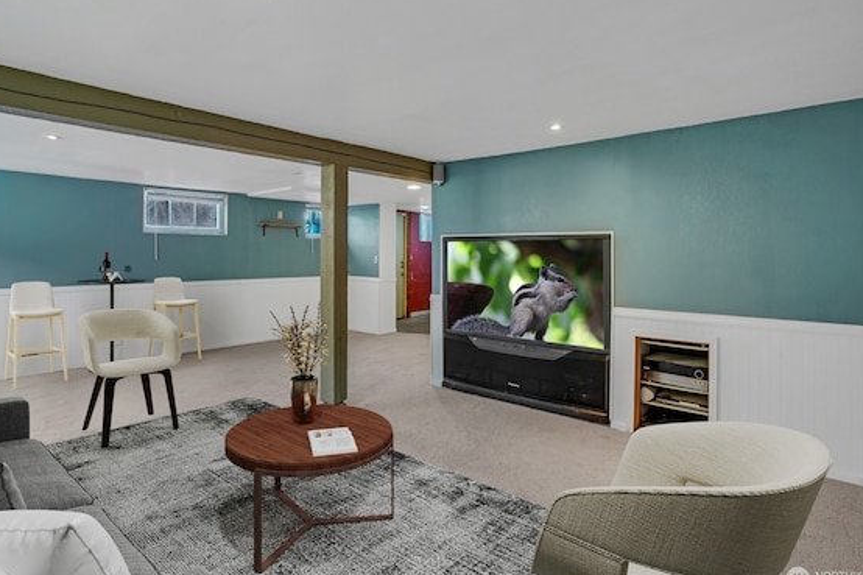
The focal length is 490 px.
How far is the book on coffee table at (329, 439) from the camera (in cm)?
223.0
